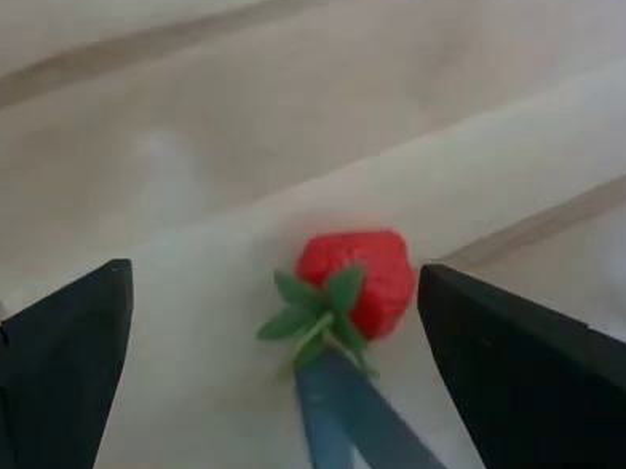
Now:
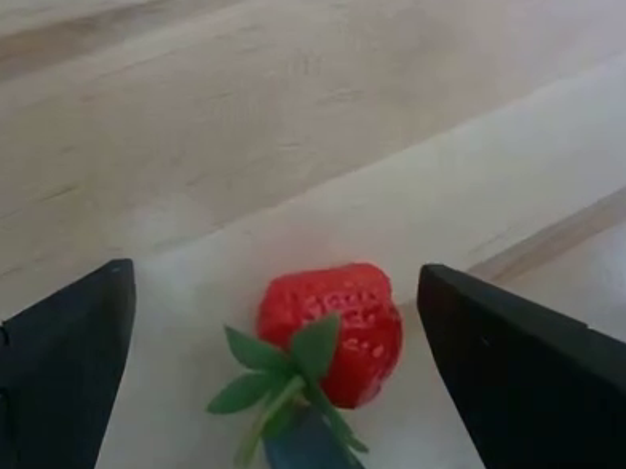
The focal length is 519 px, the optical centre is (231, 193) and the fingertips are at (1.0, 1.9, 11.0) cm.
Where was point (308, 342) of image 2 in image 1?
[338, 284]
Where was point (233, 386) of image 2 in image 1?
[279, 318]
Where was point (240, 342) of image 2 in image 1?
[284, 283]
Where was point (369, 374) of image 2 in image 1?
[388, 312]
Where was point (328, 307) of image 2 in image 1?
[355, 258]
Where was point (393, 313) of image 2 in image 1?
[408, 267]
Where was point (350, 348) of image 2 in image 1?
[372, 291]
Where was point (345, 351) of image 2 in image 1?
[369, 293]
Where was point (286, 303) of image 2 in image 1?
[322, 255]
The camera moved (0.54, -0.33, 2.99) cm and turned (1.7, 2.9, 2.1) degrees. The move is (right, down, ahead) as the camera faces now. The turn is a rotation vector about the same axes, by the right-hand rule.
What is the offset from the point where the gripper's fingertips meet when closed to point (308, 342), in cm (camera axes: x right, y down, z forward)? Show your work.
Match in image 1: (338, 284)
Lens distortion: small
With the camera's turn undone = (338, 284) rotated by (-1.7, -2.9, -2.1) degrees = (315, 296)
Disparity in y = 296 - 342 = -46 px
Pixels from centre = 296 - 193 = 103 px
Depth = (focal length * move down - pixels from centre * move ahead) / disparity = (519 * (-0.33) - 103 * 2.99) / (-46) = (-171.27 - 307.97) / (-46) = -479.24 / (-46) = 10.4 cm
Right of the camera = (x - centre x) * depth / focal length = (308 - 231) * 10.4 / 519 = 1.5 cm
Down from the camera = (y - centre y) * depth / focal length = (342 - 193) * 10.4 / 519 = 3.0 cm
Offset = (right, down, depth) - fingertips = (1.5, 3.0, 10.4) - (1.0, 1.9, 11.0) = (0.5, 1.1, -0.6) cm
Would the fingertips close on that exact spot? yes
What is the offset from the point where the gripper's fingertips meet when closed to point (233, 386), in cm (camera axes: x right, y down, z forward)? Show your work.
Match in image 1: (279, 318)
Lens distortion: small
With the camera's turn undone = (279, 318) rotated by (-1.7, -2.9, -2.1) degrees = (258, 333)
Disparity in y = 333 - 386 = -53 px
Pixels from centre = 333 - 193 = 140 px
Depth = (focal length * move down - pixels from centre * move ahead) / disparity = (519 * (-0.33) - 140 * 2.99) / (-53) = (-171.27 - 418.6) / (-53) = -589.87 / (-53) = 11.1 cm
Right of the camera = (x - centre x) * depth / focal length = (233 - 231) * 11.1 / 519 = 0.0 cm
Down from the camera = (y - centre y) * depth / focal length = (386 - 193) * 11.1 / 519 = 4.1 cm
Offset = (right, down, depth) - fingertips = (0.0, 4.1, 11.1) - (1.0, 1.9, 11.0) = (-1.0, 2.2, 0.1) cm
Would the fingertips close on that exact spot? no
